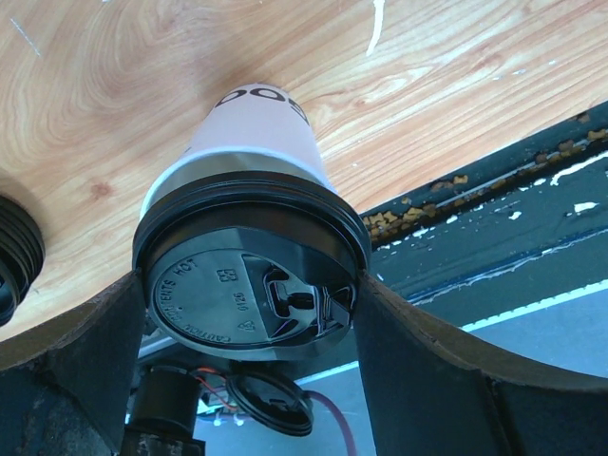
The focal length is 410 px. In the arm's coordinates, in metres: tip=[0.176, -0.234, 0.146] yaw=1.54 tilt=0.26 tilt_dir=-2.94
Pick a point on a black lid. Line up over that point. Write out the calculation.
Black lid: at (251, 249)
Going straight down, the gripper lands at: (250, 280)
Error right in the picture ≈ 0.001 m
Error up in the picture ≈ 0.024 m
Picture right, in the arm's axes = (cos(yaw), sin(yaw)) = (cos(1.54), sin(1.54)) = (0.031, 1.000)
Picture up, in the arm's axes = (-sin(yaw), cos(yaw)) = (-1.000, 0.031)
Move = error right × picture right + error up × picture up = 0.001 × (0.031, 1.000) + 0.024 × (-1.000, 0.031) = (-0.024, 0.002) m
New position = tip + move = (0.176, -0.234) + (-0.024, 0.002) = (0.152, -0.232) m
Distance to move = √((-0.024)² + 0.002²) = 0.024 m
Lined up before moving (within 0.02 m)? 0.024 ≥ 0.02, so no
